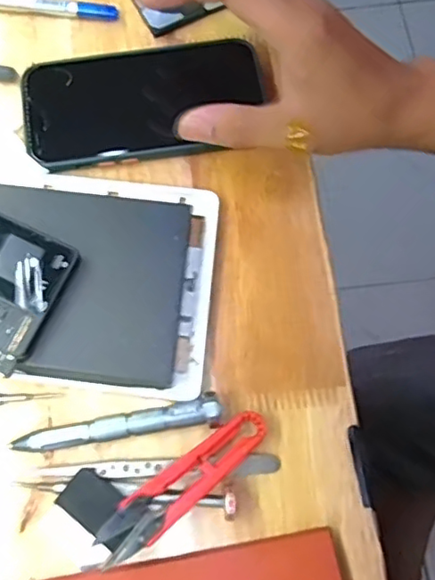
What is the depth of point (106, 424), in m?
0.30
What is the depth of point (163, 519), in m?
0.28
